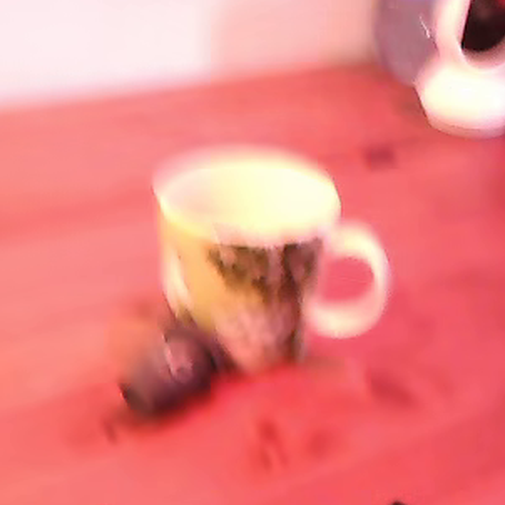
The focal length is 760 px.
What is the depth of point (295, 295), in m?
0.34
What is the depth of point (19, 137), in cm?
59.3
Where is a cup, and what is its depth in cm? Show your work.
Pixel: (249, 214)
Endpoints: (163, 283), (343, 222)
Size in the image = sqrt((343 - 163)**2 + (283 - 222)**2) = 190 px
Real size ~ 8.8 cm
Distance from the camera = focal length * real size / size in the image = 760 * 8.8 / 190 = 35.2 cm
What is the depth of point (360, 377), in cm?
36.8
